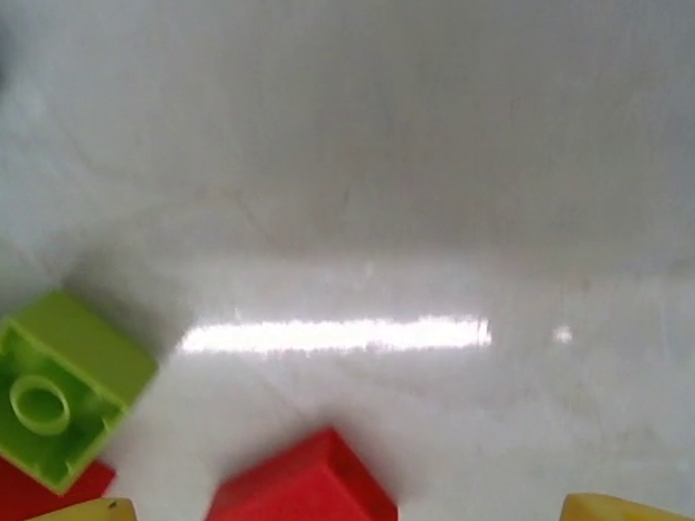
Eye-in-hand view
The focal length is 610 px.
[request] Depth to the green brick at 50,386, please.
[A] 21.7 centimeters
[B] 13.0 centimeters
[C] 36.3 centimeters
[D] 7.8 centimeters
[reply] B
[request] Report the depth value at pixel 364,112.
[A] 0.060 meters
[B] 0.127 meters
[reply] B
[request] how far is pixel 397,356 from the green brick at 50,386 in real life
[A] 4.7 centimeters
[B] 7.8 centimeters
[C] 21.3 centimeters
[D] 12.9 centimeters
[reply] B
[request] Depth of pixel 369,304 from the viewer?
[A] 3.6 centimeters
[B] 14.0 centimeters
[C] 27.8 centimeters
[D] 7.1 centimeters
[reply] B
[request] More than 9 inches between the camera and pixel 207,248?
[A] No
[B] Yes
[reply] A
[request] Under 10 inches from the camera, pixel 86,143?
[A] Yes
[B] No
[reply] A
